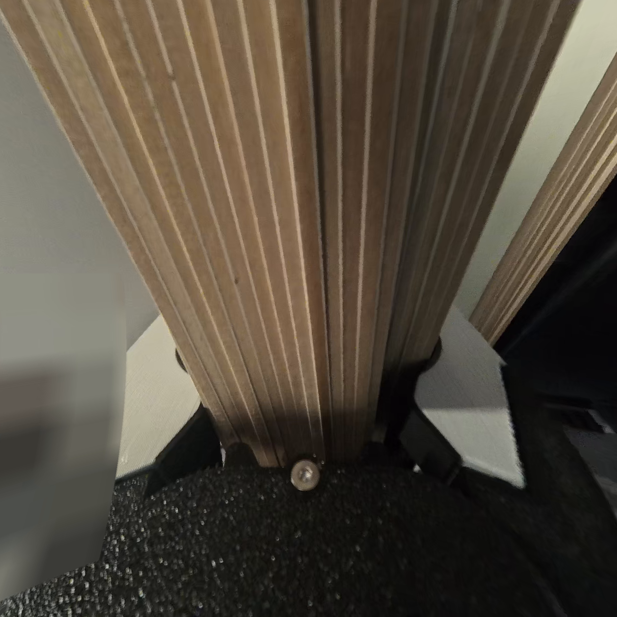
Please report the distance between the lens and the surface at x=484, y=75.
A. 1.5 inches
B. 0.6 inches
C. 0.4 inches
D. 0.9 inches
A.

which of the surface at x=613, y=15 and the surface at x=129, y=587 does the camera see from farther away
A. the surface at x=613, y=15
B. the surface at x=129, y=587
A.

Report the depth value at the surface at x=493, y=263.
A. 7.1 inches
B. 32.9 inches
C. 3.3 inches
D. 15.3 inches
A.

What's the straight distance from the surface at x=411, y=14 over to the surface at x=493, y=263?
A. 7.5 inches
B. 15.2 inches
A.

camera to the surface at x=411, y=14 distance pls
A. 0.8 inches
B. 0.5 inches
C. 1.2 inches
C.

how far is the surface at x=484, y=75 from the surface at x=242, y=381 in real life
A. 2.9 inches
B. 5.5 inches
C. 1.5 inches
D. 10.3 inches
A.

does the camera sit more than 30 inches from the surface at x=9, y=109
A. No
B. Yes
A.

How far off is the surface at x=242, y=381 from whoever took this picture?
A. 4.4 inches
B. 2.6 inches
B.

